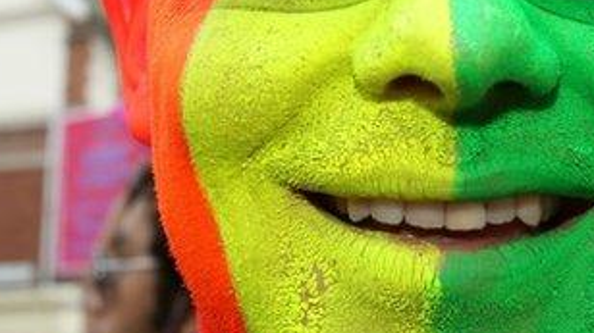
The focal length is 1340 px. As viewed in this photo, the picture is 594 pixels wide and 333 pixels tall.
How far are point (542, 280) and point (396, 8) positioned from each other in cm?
28

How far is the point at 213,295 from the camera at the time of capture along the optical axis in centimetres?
134

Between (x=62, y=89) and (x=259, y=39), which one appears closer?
(x=259, y=39)

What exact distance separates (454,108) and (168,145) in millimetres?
331

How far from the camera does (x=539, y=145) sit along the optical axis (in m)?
1.20

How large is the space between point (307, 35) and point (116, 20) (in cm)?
49

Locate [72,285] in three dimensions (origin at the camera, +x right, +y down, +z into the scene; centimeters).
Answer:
(-336, 180, 2081)

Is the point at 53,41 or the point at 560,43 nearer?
the point at 560,43

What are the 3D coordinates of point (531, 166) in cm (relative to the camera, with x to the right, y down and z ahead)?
(21, 0, 120)

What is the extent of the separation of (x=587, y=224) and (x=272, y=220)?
295mm

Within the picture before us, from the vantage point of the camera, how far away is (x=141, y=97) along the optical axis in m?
1.58

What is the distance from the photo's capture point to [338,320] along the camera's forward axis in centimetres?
121

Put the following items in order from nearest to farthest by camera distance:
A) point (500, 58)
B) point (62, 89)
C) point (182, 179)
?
point (500, 58), point (182, 179), point (62, 89)

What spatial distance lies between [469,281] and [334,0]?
30 cm

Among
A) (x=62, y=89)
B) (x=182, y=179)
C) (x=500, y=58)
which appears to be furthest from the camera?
(x=62, y=89)

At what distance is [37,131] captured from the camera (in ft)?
73.4

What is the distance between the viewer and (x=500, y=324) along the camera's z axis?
1178 millimetres

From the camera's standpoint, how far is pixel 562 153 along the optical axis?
120 cm

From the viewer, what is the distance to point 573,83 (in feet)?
4.00

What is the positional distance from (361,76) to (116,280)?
2270 mm

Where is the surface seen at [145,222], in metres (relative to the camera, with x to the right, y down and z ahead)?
(-0.36, 0.14, 3.32)

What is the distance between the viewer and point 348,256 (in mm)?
1220

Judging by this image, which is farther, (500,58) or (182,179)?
(182,179)
